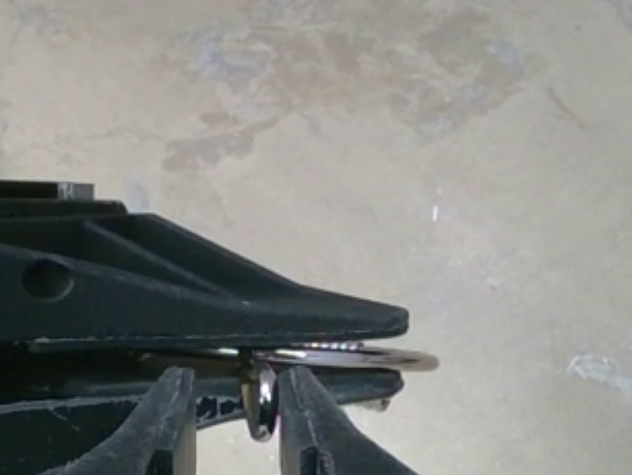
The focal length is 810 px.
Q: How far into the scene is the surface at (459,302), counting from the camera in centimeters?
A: 40.9 centimeters
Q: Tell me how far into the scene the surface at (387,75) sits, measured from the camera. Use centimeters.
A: 49.4 centimeters
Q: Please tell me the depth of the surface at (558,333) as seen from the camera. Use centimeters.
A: 38.9 centimeters
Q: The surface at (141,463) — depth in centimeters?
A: 9.3 centimeters
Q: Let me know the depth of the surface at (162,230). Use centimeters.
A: 21.0 centimeters
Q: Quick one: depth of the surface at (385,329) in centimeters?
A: 18.0 centimeters
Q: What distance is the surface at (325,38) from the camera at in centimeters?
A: 52.2 centimeters
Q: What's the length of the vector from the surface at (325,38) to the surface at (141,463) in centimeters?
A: 45.5 centimeters
